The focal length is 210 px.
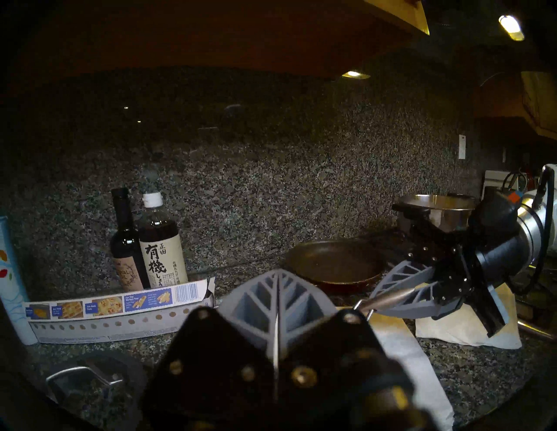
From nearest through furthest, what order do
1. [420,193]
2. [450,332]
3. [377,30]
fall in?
[450,332] < [377,30] < [420,193]

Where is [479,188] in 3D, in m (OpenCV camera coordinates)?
(1.120, -0.155, 0.994)

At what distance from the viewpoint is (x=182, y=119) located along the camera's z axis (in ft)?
1.348

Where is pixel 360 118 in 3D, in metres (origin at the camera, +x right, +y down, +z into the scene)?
(0.240, -0.282, 0.585)

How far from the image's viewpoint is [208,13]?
0.251 m

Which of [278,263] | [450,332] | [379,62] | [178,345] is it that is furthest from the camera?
[379,62]

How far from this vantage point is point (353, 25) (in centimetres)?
31.0

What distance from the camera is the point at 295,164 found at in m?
0.533

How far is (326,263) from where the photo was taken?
477mm

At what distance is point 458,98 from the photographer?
0.777 metres

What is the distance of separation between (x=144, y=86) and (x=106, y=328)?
43.6cm

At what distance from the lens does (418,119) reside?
68.7 cm

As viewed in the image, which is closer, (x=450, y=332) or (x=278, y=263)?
(x=450, y=332)

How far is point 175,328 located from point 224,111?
1.392 ft

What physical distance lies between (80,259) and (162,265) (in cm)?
22.4

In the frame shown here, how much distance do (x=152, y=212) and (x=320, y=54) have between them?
0.467 metres

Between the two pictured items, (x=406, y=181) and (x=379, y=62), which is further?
(x=406, y=181)

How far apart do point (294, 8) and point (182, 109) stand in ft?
0.910

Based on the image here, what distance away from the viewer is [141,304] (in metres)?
0.273

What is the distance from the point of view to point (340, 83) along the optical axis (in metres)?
0.537

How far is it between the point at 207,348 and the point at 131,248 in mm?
370

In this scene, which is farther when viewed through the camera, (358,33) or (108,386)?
(358,33)

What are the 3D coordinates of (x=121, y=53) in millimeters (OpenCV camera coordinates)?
(-275, -287, 293)
